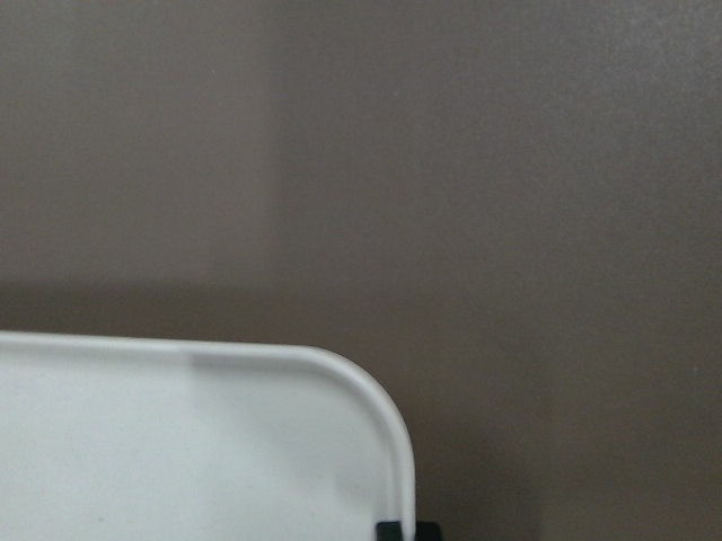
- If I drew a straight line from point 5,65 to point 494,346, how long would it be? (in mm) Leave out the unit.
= 231
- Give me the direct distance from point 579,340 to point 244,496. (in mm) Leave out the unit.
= 117
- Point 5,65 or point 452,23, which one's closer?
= point 452,23
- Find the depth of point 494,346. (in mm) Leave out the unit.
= 167
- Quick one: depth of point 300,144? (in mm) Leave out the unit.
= 185
